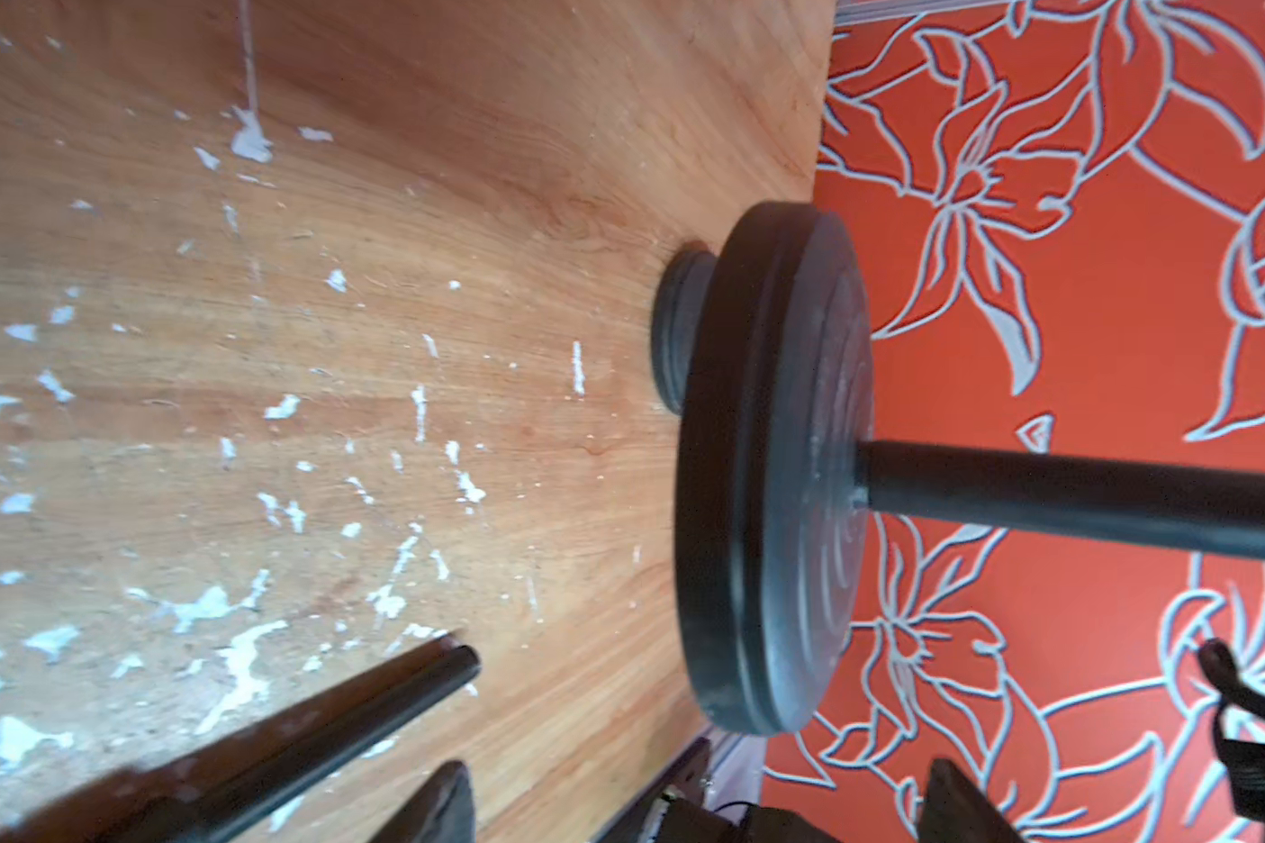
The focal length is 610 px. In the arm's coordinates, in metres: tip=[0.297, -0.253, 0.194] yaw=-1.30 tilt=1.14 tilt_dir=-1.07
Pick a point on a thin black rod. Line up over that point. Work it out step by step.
Thin black rod: at (231, 807)
Where the gripper would land: (126, 568)
Gap right in the image: about 0.005 m
Gap up in the image: about -0.075 m
Image right, in the arm's axes = (cos(yaw), sin(yaw)) = (cos(-1.30), sin(-1.30)) = (0.267, -0.964)
Image up, in the arm's axes = (-sin(yaw), cos(yaw)) = (0.964, 0.267)
Move = gap right * image right + gap up * image up = 0.005 * (0.267, -0.964) + (-0.075) * (0.964, 0.267) = (-0.071, -0.025) m
Target = tip + move = (0.297, -0.253) + (-0.071, -0.025) = (0.226, -0.278) m
Distance to move = sqrt((-0.071)^2 + (-0.025)^2) = 0.075 m
Lined up before moving (within 0.02 m)? 0.075 >= 0.02, so no
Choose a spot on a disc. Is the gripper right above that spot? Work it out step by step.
Disc: at (778, 386)
Where the gripper would land: (126, 568)
Gap right in the image: about 0.031 m
Gap up in the image: about 0.055 m
Image right, in the arm's axes = (cos(yaw), sin(yaw)) = (cos(-1.30), sin(-1.30)) = (0.267, -0.964)
Image up, in the arm's axes = (-sin(yaw), cos(yaw)) = (0.964, 0.267)
Move = gap right * image right + gap up * image up = 0.031 * (0.267, -0.964) + 0.055 * (0.964, 0.267) = (0.061, -0.015) m
Target = tip + move = (0.297, -0.253) + (0.061, -0.015) = (0.358, -0.268) m
Distance to move = sqrt(0.061^2 + (-0.015)^2) = 0.063 m
Lined up (within 0.02 m)? 0.063 >= 0.02, so no
